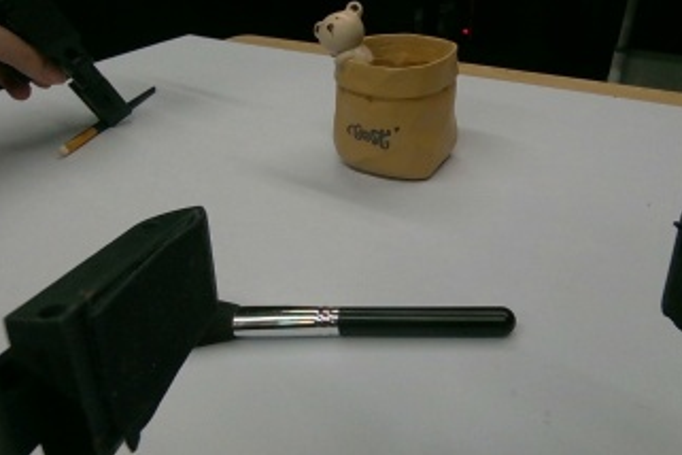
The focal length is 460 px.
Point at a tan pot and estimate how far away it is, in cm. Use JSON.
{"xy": [396, 120], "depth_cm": 27.8}
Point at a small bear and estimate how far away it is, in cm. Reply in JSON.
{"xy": [338, 30], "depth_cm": 26.7}
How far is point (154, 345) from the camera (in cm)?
6.9
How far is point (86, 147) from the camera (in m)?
0.375
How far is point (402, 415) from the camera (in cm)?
16.7
